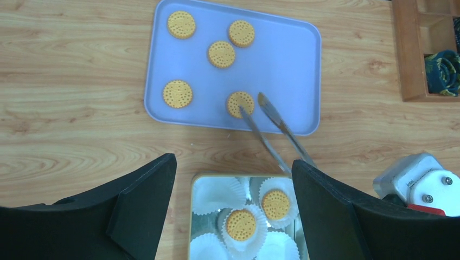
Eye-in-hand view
> Suppose the cookie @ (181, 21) was the goal and the gripper had been traveling to the right as the camera sees it. Has it overshot or stopped short?
A: stopped short B: overshot
B
> Quick one, camera's view: which side of the cookie is closer to the gripper, left or right?
A: left B: right
B
